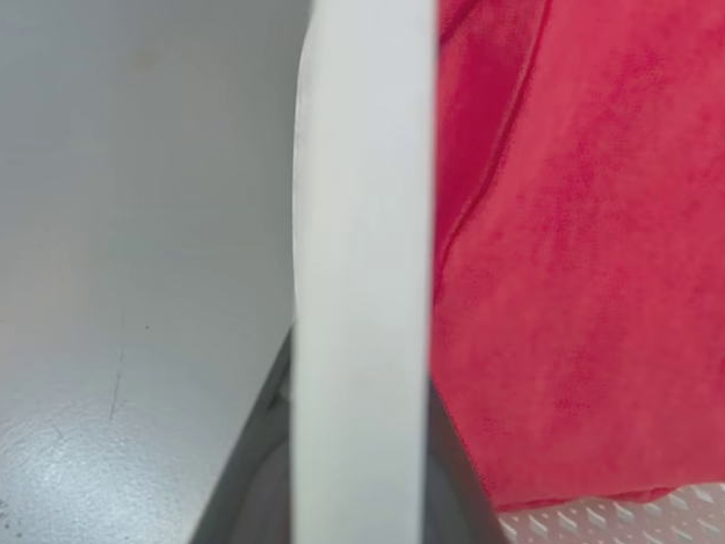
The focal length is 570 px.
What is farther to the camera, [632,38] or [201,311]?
[201,311]

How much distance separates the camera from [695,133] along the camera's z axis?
0.12m

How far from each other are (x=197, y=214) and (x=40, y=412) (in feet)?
0.27

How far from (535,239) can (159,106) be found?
0.12m

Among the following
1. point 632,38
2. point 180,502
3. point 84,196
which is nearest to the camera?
point 632,38

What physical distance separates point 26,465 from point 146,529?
0.05m

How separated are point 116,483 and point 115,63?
13.7 centimetres

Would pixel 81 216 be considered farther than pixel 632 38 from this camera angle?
Yes

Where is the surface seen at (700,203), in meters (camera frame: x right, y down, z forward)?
(0.072, -0.015, 0.125)

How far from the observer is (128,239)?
17.3cm

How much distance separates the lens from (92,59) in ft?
0.53

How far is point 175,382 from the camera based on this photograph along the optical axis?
0.615 feet

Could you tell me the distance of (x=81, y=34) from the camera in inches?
6.26

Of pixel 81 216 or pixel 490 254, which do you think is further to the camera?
pixel 81 216

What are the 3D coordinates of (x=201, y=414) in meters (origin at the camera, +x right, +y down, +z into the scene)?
(-0.056, 0.050, 0.192)

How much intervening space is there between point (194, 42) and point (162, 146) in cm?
3.2

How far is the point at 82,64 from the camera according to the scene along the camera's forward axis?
0.526 feet

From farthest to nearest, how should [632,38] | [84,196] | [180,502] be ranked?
[180,502]
[84,196]
[632,38]

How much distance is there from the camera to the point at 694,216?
126 millimetres

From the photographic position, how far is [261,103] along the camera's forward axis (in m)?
0.17

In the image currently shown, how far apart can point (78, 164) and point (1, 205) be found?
0.03 meters

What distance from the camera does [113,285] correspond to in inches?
6.88

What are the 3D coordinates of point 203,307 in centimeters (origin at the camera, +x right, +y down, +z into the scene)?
(-5.3, 1.2, 18.5)
